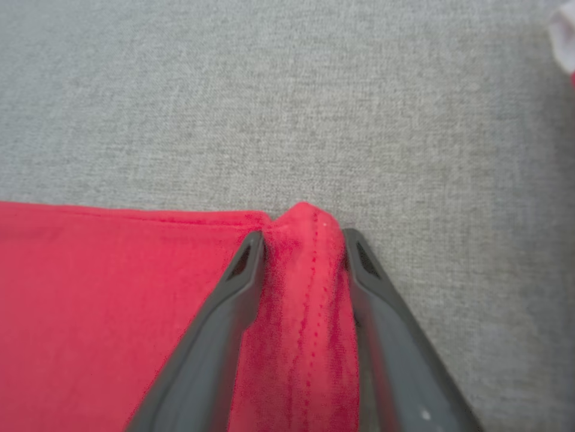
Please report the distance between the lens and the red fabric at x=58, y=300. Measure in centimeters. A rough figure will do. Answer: 11 centimeters or so.
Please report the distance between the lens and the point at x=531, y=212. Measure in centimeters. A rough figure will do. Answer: 8 centimeters or so.
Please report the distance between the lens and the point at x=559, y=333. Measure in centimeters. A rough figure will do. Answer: 7 centimeters or so.
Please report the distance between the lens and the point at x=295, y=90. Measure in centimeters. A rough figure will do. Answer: 11 centimeters or so.
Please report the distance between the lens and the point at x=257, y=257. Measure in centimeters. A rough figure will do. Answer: 9 centimeters or so.
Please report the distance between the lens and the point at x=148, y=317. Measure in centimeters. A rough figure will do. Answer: 10 centimeters or so.
